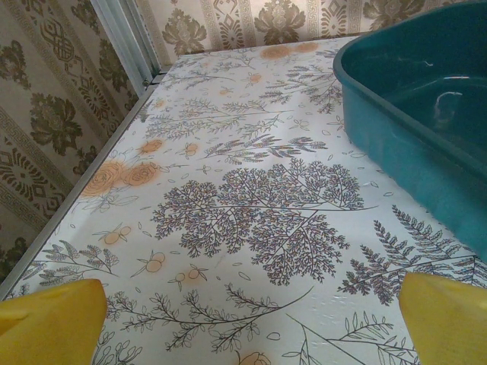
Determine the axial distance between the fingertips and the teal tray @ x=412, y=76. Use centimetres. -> 20.4 centimetres
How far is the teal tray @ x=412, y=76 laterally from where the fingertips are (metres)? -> Right by 0.143 metres
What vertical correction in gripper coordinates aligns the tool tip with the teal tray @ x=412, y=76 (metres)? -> Up by 0.044 metres
